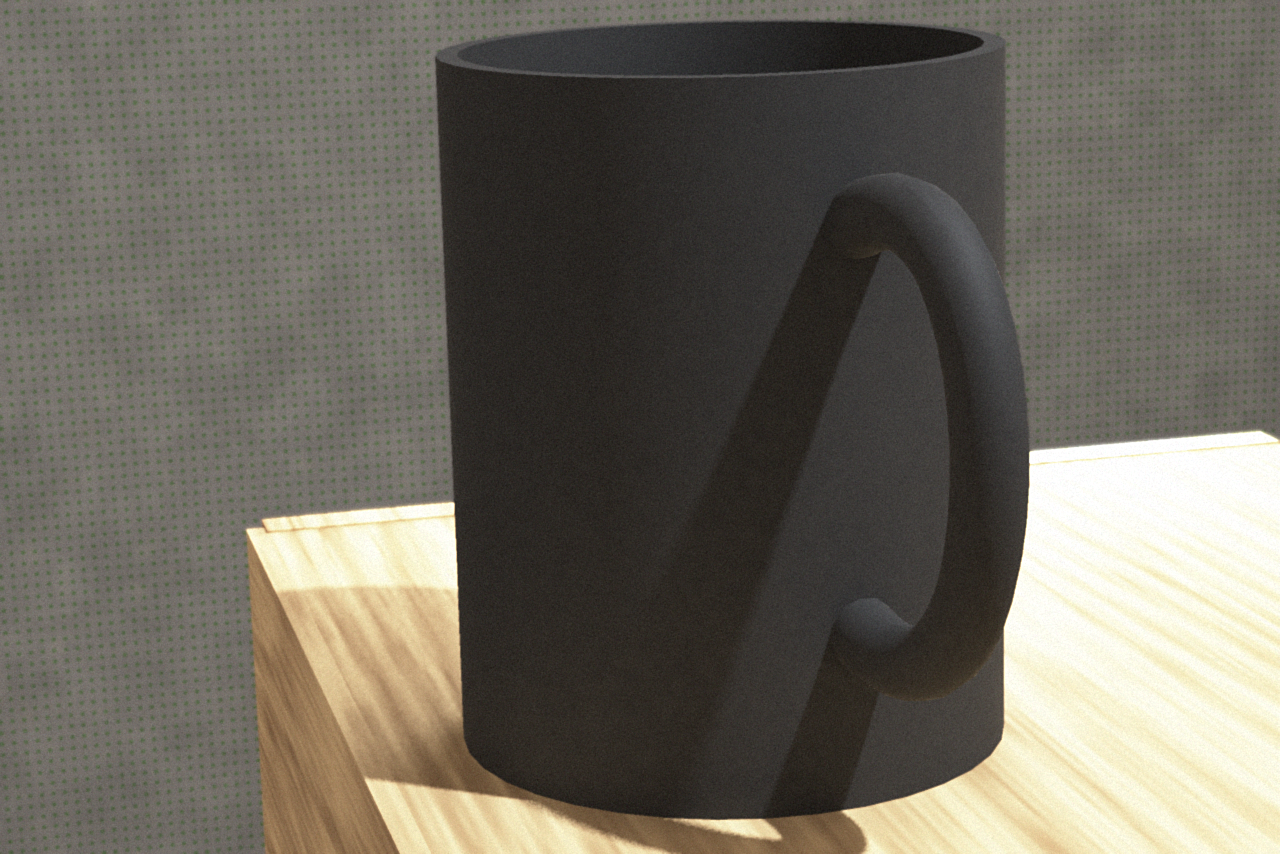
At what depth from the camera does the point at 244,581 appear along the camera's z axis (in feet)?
9.689

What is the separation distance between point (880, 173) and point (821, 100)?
13 millimetres

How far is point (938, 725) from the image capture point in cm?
40.2

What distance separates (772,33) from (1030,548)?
123 mm

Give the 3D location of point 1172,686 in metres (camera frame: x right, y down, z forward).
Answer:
(0.082, 0.040, 0.444)

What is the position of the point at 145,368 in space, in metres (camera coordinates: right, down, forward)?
(-0.492, -0.058, 2.881)

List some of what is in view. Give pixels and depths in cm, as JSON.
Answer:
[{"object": "mug", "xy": [731, 410], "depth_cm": 38.1}]

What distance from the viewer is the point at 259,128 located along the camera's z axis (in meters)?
2.859

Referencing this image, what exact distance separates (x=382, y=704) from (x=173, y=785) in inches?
102.12

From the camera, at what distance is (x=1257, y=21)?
3.099 metres

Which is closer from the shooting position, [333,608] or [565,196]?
[565,196]

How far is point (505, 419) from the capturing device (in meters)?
0.396

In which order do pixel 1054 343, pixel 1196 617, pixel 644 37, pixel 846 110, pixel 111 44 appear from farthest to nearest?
pixel 1054 343 → pixel 111 44 → pixel 1196 617 → pixel 644 37 → pixel 846 110

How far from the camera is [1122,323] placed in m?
3.135

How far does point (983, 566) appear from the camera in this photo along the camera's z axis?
35.6 centimetres

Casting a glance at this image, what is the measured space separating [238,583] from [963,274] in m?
2.644

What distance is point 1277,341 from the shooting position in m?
3.186
